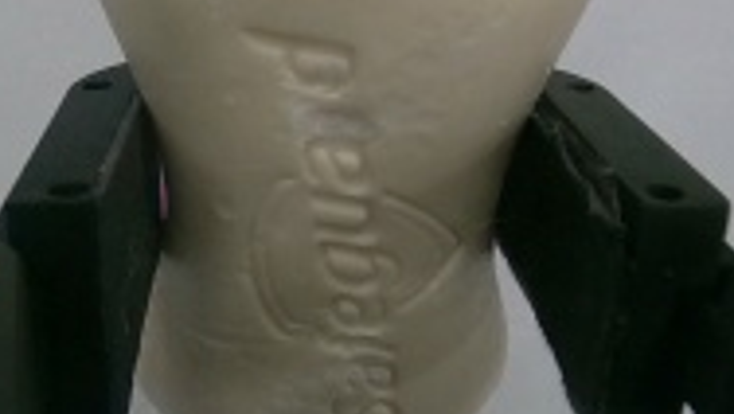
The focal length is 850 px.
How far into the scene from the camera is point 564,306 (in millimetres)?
93

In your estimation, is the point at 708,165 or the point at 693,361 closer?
the point at 693,361

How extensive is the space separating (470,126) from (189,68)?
30mm

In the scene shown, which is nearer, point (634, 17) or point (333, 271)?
point (333, 271)

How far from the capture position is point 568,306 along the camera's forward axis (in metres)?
0.092

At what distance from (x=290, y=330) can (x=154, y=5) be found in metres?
0.040

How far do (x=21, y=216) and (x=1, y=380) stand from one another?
1.9 cm

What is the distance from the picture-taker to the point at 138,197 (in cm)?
9.1

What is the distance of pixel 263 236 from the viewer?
93 millimetres

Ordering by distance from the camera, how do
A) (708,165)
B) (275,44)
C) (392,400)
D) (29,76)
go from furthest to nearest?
1. (708,165)
2. (29,76)
3. (392,400)
4. (275,44)

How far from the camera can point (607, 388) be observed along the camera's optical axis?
0.086m

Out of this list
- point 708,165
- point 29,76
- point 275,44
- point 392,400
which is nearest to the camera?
point 275,44

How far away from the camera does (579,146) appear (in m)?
0.092

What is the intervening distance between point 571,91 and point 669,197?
2.5 cm

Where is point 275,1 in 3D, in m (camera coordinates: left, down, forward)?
(0.009, -0.020, 0.080)

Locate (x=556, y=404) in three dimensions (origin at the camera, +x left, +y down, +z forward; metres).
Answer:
(-0.038, 0.040, 0.182)

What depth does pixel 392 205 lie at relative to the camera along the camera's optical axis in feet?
0.304

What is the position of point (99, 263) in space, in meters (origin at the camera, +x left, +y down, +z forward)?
(0.025, 0.005, 0.076)

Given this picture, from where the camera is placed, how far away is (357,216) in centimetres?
9.2

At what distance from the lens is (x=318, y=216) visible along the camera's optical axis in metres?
0.092

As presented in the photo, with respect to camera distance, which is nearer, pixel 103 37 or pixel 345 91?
pixel 345 91

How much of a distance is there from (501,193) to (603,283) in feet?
0.081
